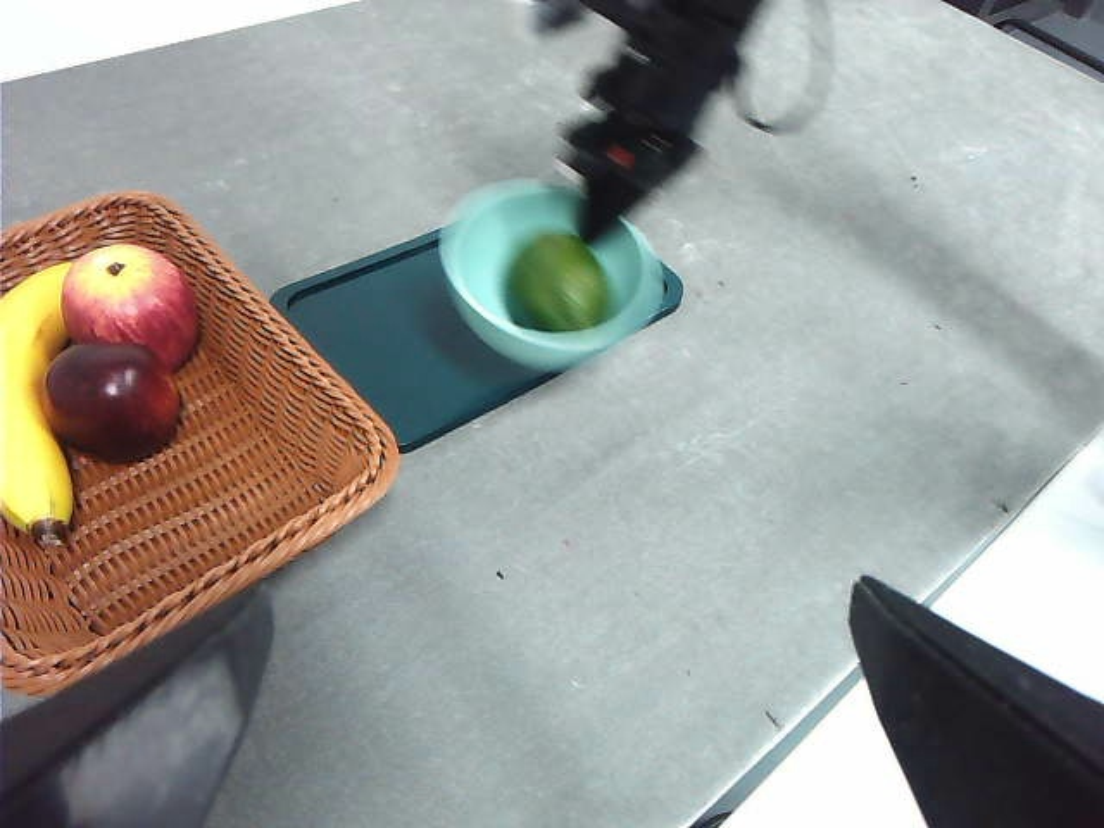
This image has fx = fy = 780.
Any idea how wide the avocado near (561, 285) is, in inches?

2.6

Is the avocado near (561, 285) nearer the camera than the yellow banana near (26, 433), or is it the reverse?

yellow banana

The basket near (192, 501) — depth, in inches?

16.9

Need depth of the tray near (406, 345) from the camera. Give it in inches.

20.7

